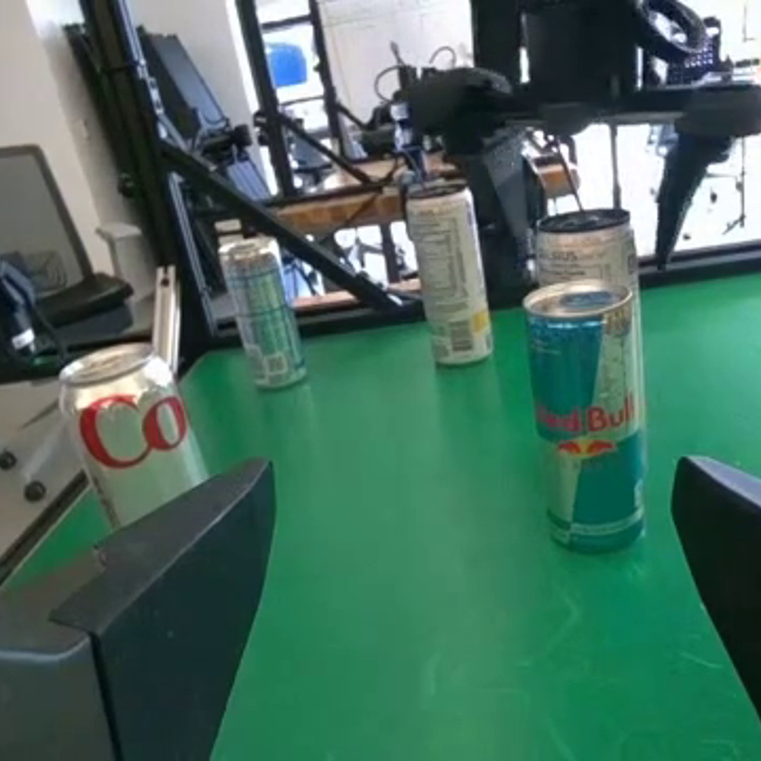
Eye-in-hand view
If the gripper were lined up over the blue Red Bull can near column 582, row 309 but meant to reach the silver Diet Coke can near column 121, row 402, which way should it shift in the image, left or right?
left
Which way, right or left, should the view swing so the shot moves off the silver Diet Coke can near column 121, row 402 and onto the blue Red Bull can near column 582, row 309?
right
